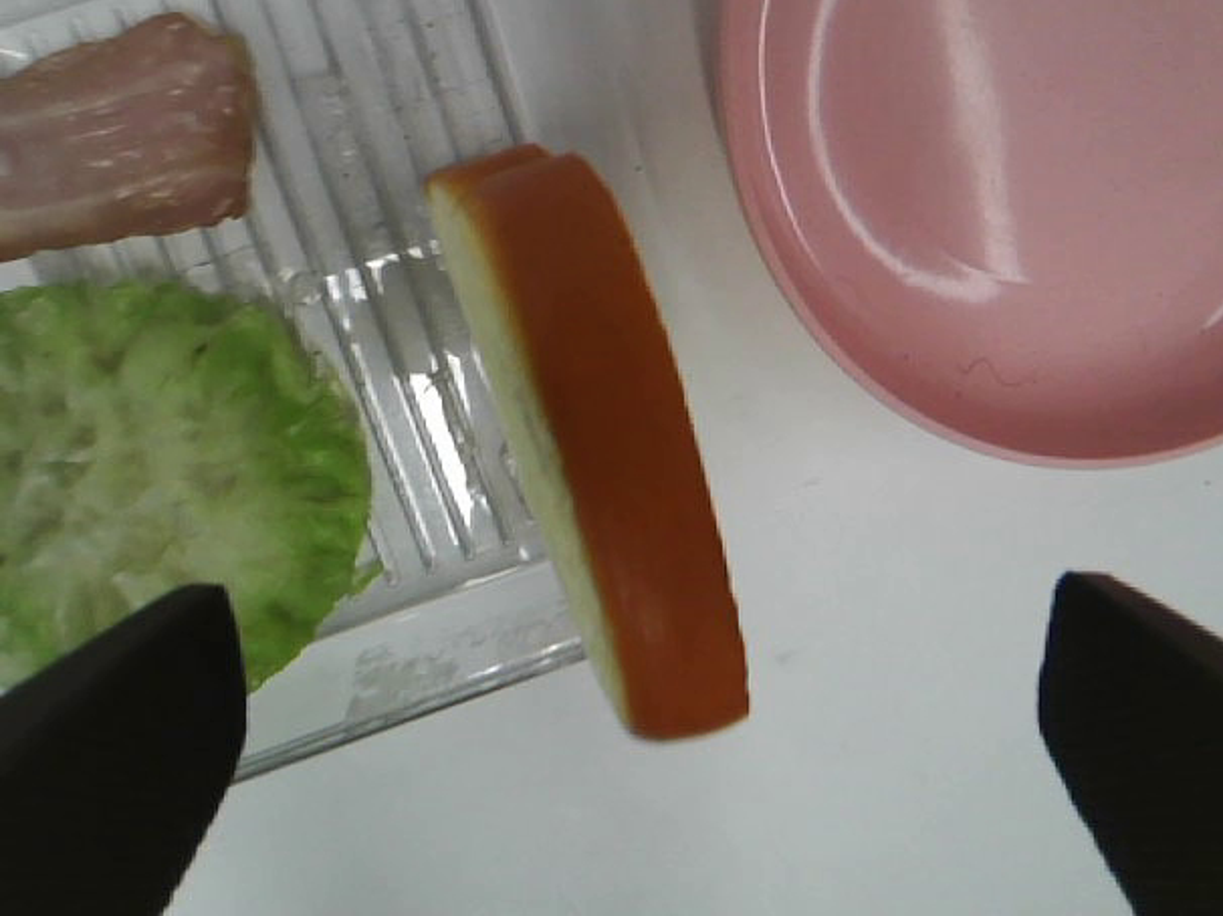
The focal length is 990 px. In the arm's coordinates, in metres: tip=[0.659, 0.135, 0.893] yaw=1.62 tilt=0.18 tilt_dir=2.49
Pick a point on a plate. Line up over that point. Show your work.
Plate: at (1012, 158)
Where the gripper would land: (622, 584)
Gap right in the picture: about 0.121 m
Gap up in the picture: about 0.061 m
Picture right, in the arm's axes = (cos(yaw), sin(yaw)) = (cos(1.62), sin(1.62)) = (-0.049, 0.999)
Picture up, in the arm's axes = (-sin(yaw), cos(yaw)) = (-0.999, -0.049)
Move = gap right * picture right + gap up * picture up = 0.121 * (-0.049, 0.999) + 0.061 * (-0.999, -0.049) = (-0.067, 0.118) m
Goal = tip + move = (0.659, 0.135) + (-0.067, 0.118) = (0.592, 0.253) m
Distance to move = sqrt((-0.067)^2 + 0.118^2) = 0.136 m
Lined up before the move (within 0.02 m)? 0.136 >= 0.02, so no
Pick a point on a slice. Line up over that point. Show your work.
Slice: at (539, 259)
Where the gripper would land: (622, 584)
Gap right in the picture: about -0.012 m
Gap up in the picture: about 0.045 m
Picture right, in the arm's axes = (cos(yaw), sin(yaw)) = (cos(1.62), sin(1.62)) = (-0.049, 0.999)
Picture up, in the arm's axes = (-sin(yaw), cos(yaw)) = (-0.999, -0.049)
Move = gap right * picture right + gap up * picture up = -0.012 * (-0.049, 0.999) + 0.045 * (-0.999, -0.049) = (-0.044, -0.014) m
Goal = tip + move = (0.659, 0.135) + (-0.044, -0.014) = (0.615, 0.121) m
Distance to move = sqrt((-0.044)^2 + (-0.014)^2) = 0.046 m
Lined up before the move (within 0.02 m)? 0.046 >= 0.02, so no
